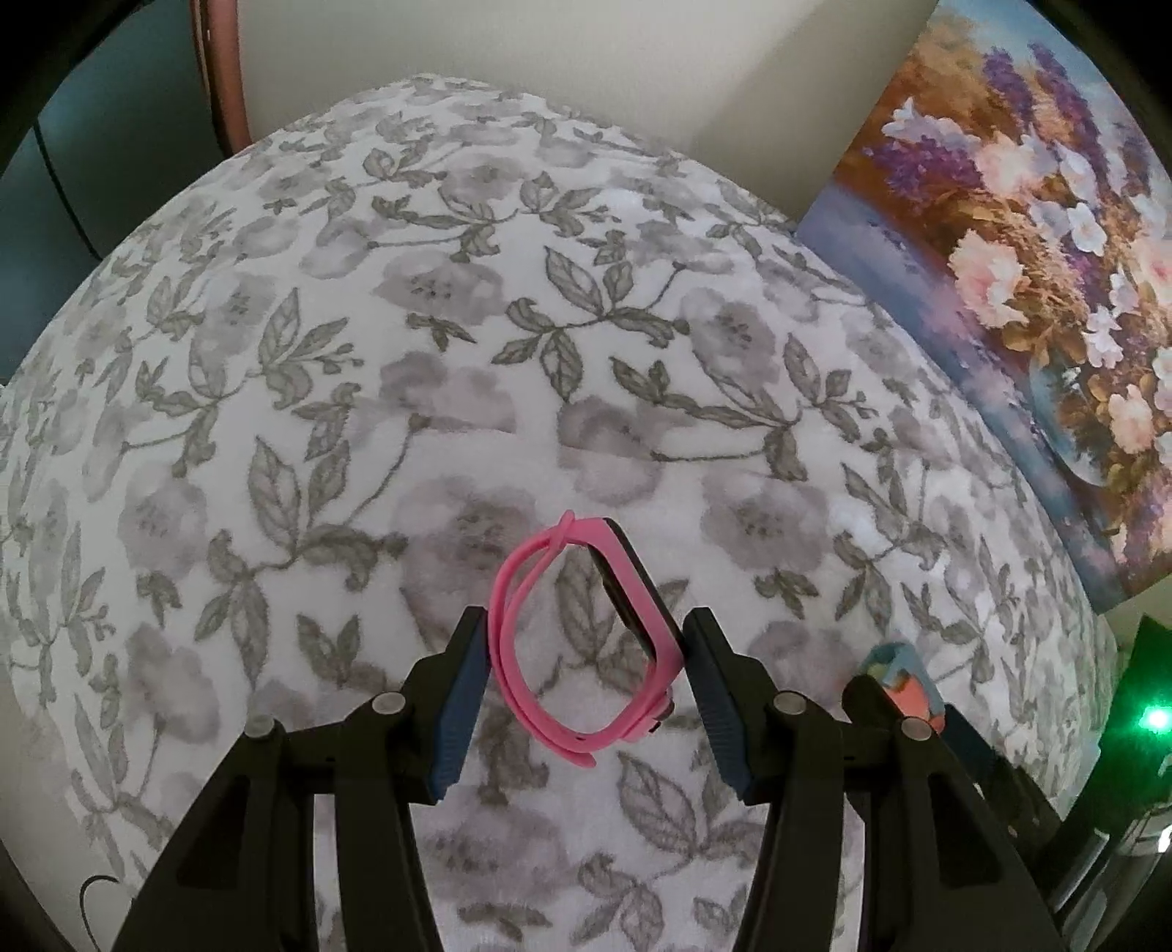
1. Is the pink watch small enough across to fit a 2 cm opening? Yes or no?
no
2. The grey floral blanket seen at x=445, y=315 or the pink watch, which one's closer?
the pink watch
